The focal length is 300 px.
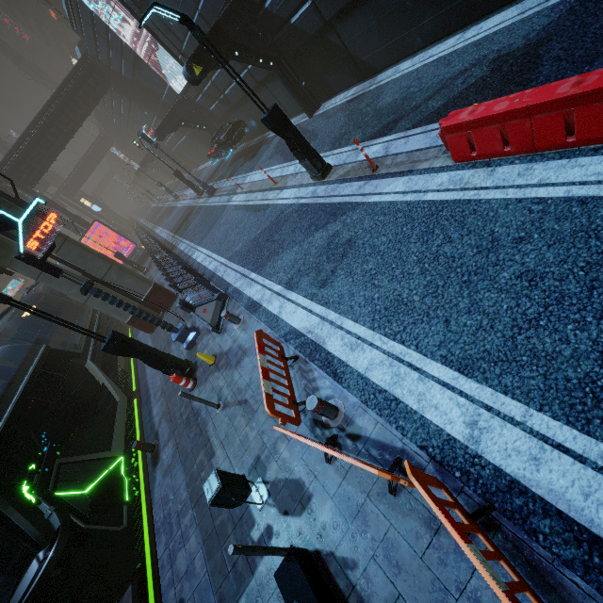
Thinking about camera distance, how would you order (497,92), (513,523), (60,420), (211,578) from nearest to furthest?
(513,523)
(211,578)
(497,92)
(60,420)

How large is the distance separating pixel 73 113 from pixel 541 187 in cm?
3538

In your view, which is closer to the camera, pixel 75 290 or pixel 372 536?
pixel 372 536

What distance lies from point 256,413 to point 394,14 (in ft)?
38.9

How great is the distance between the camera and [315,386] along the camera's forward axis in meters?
5.47

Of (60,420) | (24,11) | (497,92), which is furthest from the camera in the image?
(24,11)

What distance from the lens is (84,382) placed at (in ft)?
33.9

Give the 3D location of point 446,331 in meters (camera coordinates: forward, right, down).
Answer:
(4.29, 2.06, 0.42)

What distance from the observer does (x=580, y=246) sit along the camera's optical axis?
365cm

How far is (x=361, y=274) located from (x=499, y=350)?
9.72ft

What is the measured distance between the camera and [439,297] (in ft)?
15.2

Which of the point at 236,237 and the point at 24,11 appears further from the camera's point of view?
the point at 24,11

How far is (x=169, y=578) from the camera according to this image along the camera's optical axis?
5.57 metres

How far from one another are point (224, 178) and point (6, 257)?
44.3 feet

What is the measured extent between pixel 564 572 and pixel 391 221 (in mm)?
5478

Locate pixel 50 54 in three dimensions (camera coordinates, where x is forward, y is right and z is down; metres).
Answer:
(78.56, -65.43, -64.45)

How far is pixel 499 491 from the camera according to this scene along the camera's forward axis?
9.98ft

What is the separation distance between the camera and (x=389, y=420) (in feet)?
13.8

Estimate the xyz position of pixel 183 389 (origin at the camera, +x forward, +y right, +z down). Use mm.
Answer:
(9086, -3563, 2655)

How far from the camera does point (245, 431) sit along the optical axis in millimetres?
6180

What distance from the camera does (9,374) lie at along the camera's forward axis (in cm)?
1148

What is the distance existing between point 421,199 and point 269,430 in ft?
17.7

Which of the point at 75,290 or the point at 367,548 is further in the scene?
the point at 75,290
